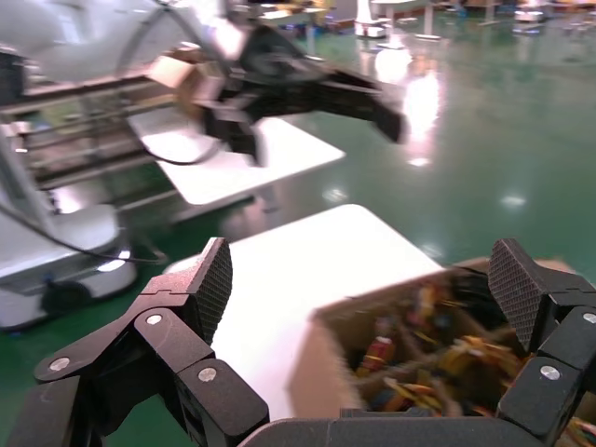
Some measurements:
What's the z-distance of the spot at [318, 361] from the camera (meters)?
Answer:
roughly 0.450m
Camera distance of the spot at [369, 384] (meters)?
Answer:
roughly 0.404m
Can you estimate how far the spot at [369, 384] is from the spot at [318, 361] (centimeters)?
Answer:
roughly 6.7cm
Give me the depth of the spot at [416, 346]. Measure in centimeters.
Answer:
roughly 43.7cm
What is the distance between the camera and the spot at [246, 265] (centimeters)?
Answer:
roughly 97.1cm
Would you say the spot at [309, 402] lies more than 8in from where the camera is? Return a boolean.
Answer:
true
